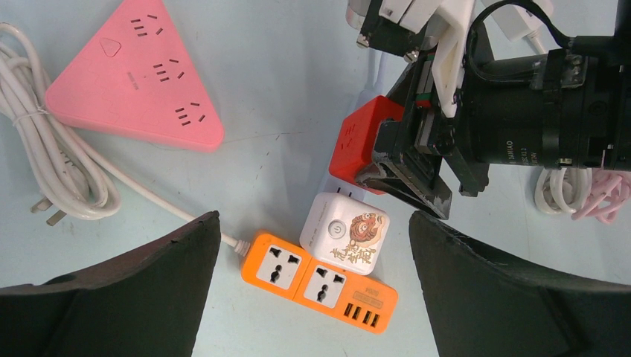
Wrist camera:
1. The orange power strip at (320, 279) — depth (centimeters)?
30.8 cm, roughly.
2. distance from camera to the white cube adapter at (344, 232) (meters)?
Maybe 0.257 m.
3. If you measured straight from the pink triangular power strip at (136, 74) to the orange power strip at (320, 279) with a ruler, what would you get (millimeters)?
I'd say 245 mm.
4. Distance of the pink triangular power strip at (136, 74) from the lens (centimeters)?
Roughly 26.9 cm.
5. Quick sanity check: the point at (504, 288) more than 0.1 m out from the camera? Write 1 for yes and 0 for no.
0
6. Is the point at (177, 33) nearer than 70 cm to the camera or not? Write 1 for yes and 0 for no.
1
